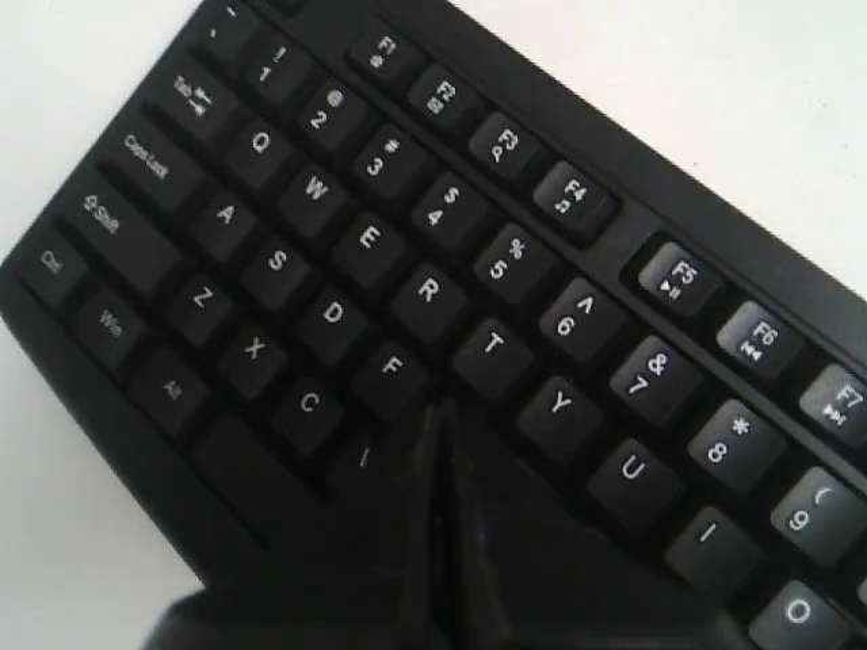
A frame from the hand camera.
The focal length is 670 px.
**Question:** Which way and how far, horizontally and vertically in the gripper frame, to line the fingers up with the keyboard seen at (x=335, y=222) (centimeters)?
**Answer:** 2.5 centimeters to the left, 3.4 centimeters up

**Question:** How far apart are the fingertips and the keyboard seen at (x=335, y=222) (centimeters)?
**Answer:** Approx. 7.0 centimeters

